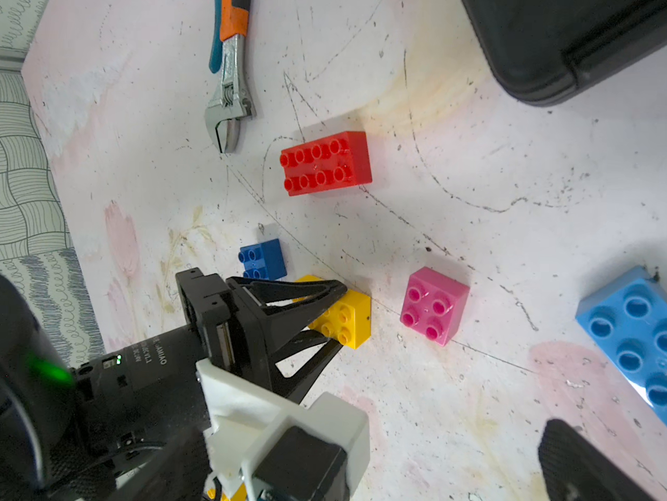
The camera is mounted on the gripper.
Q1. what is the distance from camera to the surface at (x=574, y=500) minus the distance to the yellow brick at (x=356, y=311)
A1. -16.6 centimetres

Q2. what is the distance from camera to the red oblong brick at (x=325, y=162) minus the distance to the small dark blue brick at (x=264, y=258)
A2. -6.7 centimetres

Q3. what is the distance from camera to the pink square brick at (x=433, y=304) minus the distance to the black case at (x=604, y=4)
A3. 10.5 centimetres

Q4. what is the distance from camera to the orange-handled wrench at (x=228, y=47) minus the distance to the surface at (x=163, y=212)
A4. -16.2 centimetres

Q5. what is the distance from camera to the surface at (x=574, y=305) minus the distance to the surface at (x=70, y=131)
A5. -43.1 centimetres

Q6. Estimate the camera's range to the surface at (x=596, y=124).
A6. 14.4 centimetres

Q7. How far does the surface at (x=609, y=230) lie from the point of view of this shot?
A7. 15.0 centimetres

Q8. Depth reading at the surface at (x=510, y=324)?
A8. 19.0 centimetres

